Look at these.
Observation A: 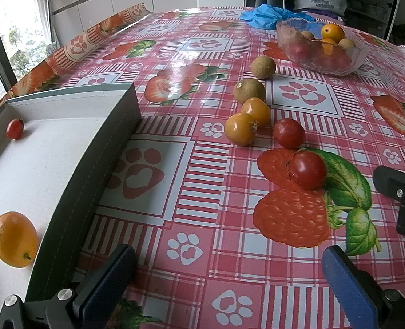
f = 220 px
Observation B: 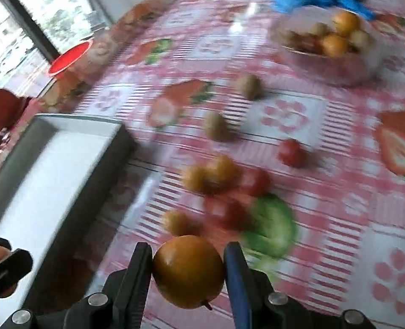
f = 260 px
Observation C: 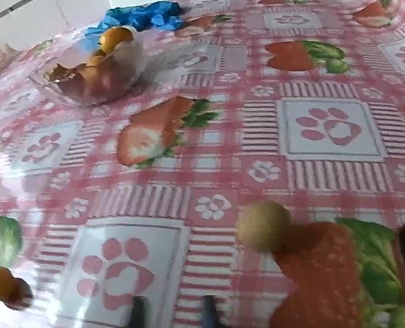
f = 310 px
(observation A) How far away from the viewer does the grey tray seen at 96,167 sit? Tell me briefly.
Roughly 13.0 cm from the viewpoint.
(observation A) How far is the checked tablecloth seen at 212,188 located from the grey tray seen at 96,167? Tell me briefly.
Roughly 7.5 cm.
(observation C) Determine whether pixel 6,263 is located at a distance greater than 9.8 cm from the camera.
Yes
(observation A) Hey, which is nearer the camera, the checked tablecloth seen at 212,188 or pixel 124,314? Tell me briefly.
The nearer one is pixel 124,314.
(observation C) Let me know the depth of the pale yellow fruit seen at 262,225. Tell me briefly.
The camera is 14.0 cm from the pale yellow fruit seen at 262,225.
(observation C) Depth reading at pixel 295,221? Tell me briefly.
15.9 cm.
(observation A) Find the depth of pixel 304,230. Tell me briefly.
The depth is 11.4 cm.
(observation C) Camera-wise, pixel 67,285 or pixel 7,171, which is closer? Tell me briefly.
Pixel 67,285 is nearer.
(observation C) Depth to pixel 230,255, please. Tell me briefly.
I'd say 15.2 cm.
